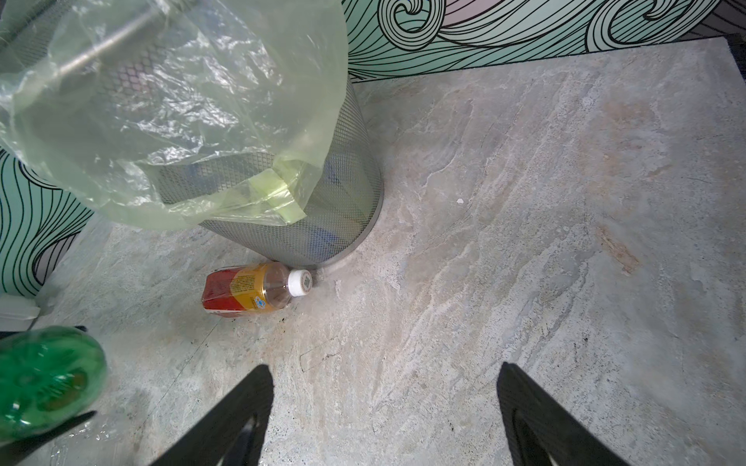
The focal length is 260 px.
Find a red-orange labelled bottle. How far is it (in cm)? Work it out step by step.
Position in the image: (245, 288)
Endpoints: (202, 295), (311, 281)
Size in the image = √((311 − 202)² + (295 − 281)²) = 110 px
Physical size ≈ 13.4 cm
Depth = focal length × physical size / size in the image = 260 × 13.4 / 110 = 31.7 cm
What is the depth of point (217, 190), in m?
0.18
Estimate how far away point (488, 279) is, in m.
0.30
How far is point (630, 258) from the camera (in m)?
0.27
